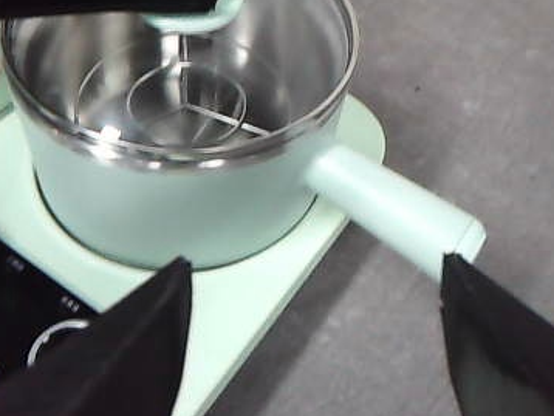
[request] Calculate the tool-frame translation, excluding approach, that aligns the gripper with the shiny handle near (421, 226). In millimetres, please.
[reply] 44 to the right / 78 down
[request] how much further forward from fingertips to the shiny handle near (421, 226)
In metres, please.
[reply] 0.151
